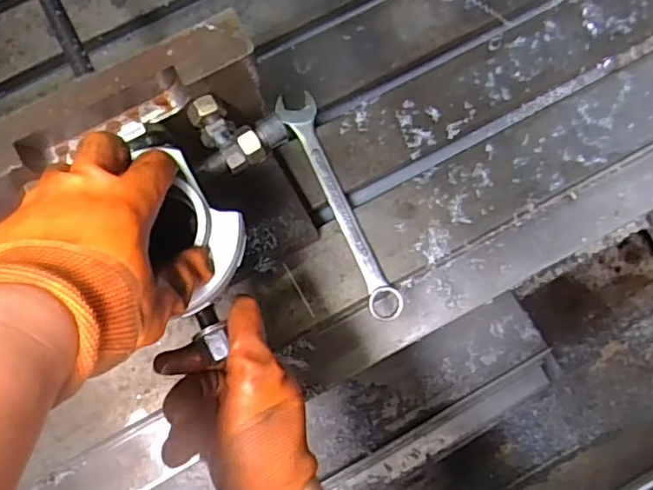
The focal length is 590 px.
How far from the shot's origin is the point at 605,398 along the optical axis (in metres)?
1.16

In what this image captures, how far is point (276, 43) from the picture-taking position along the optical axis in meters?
0.68

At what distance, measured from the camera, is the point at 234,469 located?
1.194 ft

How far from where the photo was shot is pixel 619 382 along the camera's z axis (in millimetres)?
1168

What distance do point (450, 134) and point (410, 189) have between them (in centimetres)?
8.4

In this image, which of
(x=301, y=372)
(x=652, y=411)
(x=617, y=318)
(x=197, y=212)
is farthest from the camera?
(x=617, y=318)

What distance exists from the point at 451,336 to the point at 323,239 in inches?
16.91

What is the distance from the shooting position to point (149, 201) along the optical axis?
1.031ft

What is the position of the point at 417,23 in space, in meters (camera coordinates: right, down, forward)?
(0.105, -0.257, 0.689)

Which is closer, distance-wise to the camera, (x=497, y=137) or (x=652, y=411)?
(x=497, y=137)

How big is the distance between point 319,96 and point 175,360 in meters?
0.36

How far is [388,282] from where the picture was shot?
24.16 inches

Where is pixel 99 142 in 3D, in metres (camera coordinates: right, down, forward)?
(-0.126, -0.057, 0.321)

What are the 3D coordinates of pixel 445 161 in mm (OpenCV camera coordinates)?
(129, -92, 651)

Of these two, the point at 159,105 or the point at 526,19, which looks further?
the point at 526,19

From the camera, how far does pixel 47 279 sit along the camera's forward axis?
254mm

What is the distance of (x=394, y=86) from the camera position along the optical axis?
66.8 cm

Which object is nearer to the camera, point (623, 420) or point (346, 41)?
point (346, 41)

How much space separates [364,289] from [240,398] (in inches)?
10.43

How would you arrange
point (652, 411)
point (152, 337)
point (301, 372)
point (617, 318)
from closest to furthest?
point (152, 337) → point (301, 372) → point (652, 411) → point (617, 318)

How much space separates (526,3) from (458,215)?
0.28 m

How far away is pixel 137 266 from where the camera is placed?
0.29m

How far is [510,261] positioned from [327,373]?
257mm
